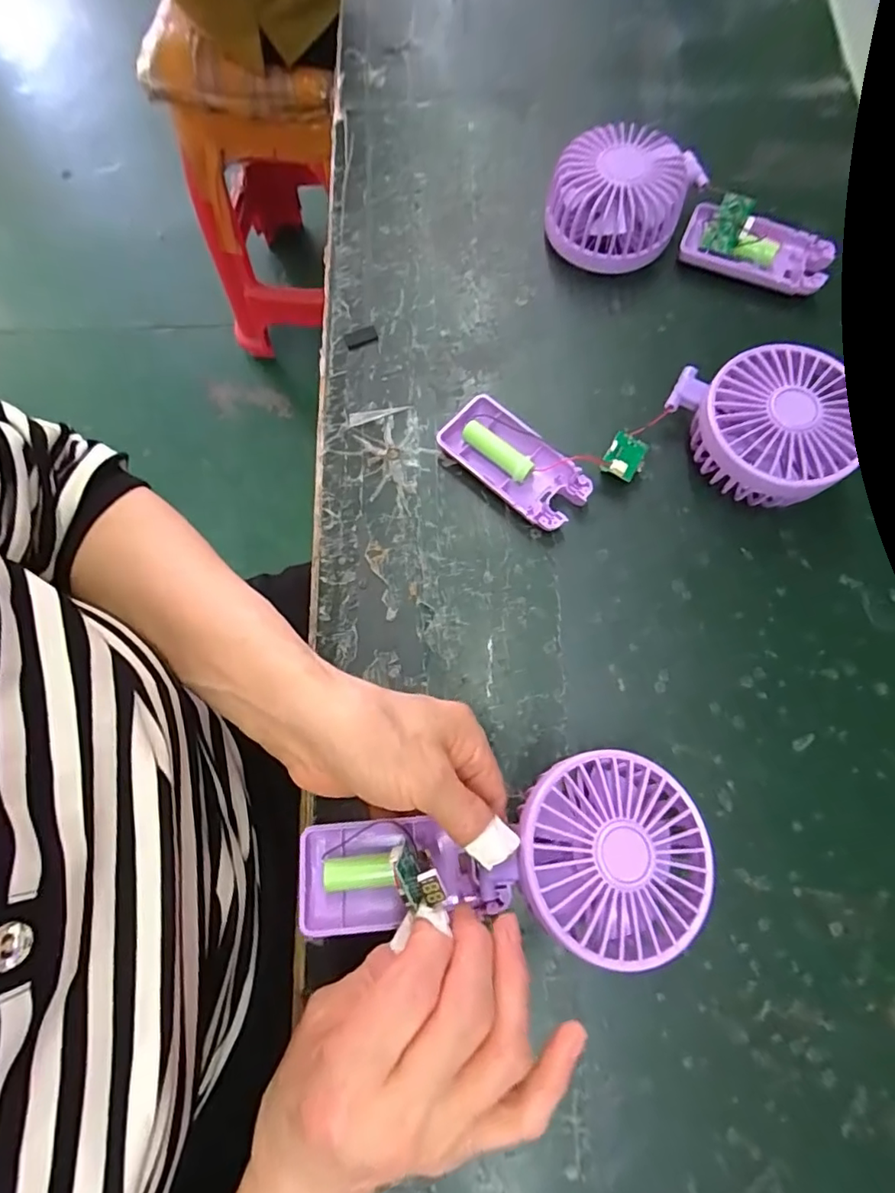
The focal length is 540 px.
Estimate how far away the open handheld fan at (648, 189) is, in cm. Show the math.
Opposite edges: (543, 216), (836, 249)
Actual span ~ 19.3 cm
Span in the image = sqrt((836 - 543)**2 + (249 - 216)**2) = 295 px
Distance = focal length * actual span / span in the image = 540 * 19.3 / 295 = 35.3 cm
